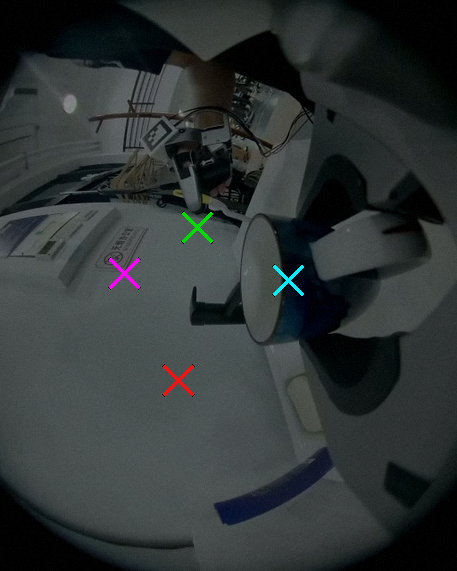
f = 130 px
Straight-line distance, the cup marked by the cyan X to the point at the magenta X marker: 17.4 inches.
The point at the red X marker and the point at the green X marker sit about 22.6 inches from each other.
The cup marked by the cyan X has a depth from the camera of 1.9 inches.
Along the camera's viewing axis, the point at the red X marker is 8.8 inches out.
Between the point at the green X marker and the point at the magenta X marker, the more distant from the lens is the point at the green X marker.
